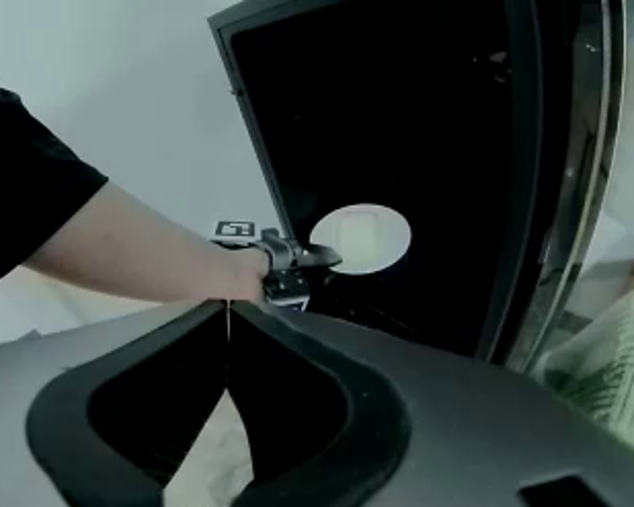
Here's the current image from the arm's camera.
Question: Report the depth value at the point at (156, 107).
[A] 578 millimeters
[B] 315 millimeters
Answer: [A] 578 millimeters

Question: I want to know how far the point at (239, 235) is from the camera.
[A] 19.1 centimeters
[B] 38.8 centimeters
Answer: [B] 38.8 centimeters

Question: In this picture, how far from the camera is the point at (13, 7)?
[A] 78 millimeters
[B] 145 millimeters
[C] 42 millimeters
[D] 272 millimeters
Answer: [D] 272 millimeters

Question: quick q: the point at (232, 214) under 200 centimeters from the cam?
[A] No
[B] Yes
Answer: [B] Yes

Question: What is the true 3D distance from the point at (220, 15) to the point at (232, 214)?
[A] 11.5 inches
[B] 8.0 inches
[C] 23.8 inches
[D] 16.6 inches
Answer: [C] 23.8 inches

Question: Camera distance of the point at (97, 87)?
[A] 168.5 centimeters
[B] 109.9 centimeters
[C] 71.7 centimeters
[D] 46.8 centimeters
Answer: [D] 46.8 centimeters

